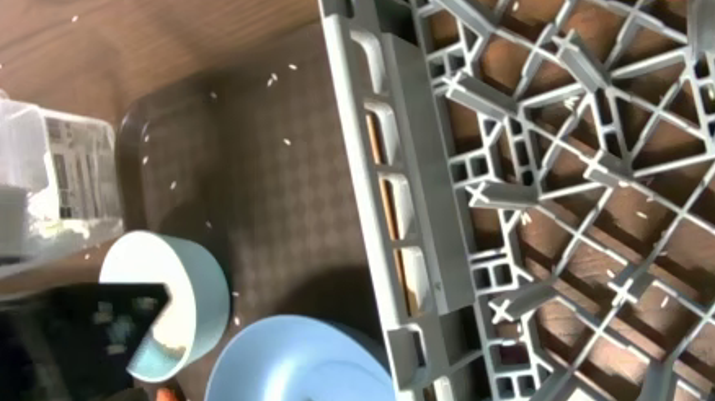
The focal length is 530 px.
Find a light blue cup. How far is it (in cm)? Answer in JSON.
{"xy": [149, 256], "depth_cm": 42.2}
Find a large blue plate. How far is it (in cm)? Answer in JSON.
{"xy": [297, 375], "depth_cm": 39.4}
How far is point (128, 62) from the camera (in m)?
0.489
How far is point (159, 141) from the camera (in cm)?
46.9
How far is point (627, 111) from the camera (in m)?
0.283
